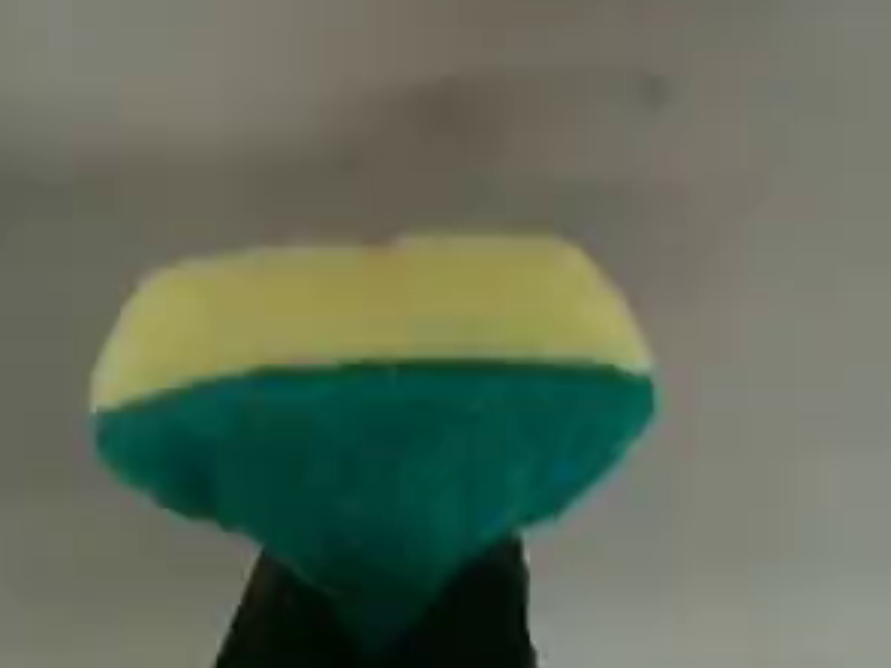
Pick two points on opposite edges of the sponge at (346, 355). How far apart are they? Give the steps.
Actual size ≈ 4.7 cm
Opposite edges: (268, 251), (488, 544)
Size in the image = √((488 − 268)² + (544 − 251)²) = 366 px
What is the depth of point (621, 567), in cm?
30.6
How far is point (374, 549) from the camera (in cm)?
13.0
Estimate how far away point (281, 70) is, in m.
0.23
